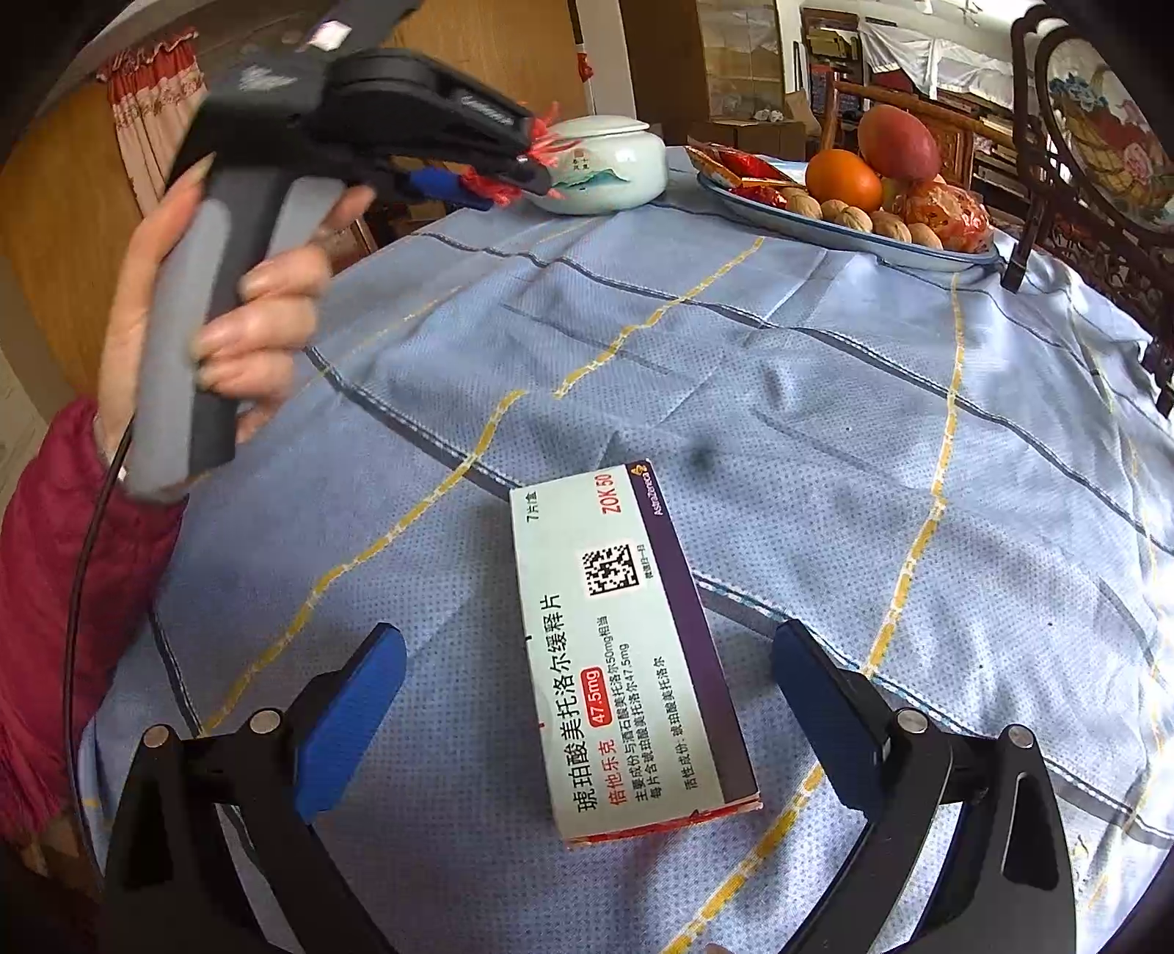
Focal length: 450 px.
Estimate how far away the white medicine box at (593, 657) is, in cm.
10.5
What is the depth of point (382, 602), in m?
0.136
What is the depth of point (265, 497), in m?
0.178
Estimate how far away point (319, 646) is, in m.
0.128
